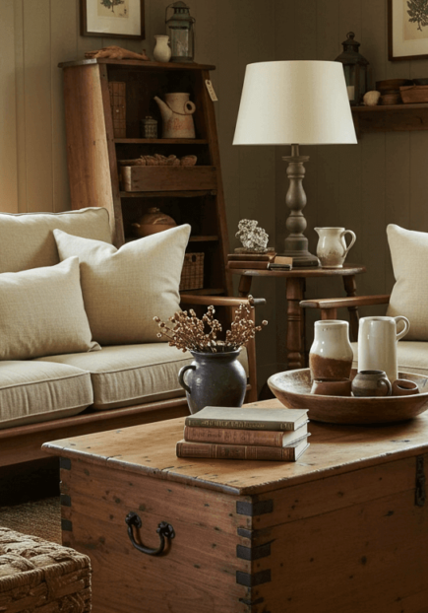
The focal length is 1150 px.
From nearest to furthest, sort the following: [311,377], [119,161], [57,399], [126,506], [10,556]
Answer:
[10,556] → [126,506] → [311,377] → [57,399] → [119,161]

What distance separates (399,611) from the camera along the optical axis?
2743 millimetres

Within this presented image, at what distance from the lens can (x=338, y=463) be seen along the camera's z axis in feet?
8.42

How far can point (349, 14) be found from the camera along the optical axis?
578 centimetres

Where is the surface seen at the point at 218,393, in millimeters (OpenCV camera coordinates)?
(13, 221, 2940)

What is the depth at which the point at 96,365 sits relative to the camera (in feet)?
13.2

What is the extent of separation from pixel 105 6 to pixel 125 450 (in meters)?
3.16

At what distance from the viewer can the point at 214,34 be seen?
19.2 ft

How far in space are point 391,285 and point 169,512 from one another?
3.35m

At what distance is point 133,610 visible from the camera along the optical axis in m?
2.69

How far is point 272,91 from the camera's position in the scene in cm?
480

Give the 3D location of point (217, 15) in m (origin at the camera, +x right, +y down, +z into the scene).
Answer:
(0.02, -1.48, 5.87)

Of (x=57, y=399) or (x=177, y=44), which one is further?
(x=177, y=44)

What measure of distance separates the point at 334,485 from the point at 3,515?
5.47 ft

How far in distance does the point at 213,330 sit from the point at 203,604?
793mm

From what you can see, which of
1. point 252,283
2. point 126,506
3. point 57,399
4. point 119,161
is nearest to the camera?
point 126,506

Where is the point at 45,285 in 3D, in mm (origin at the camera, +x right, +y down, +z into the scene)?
(-612, -77, 4212)

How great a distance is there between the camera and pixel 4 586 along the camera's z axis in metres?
2.13

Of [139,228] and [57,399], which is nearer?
[57,399]

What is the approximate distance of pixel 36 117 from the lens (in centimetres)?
516

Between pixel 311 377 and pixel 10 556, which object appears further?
pixel 311 377

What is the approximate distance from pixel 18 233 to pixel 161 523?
214cm

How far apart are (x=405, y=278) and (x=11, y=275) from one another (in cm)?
157
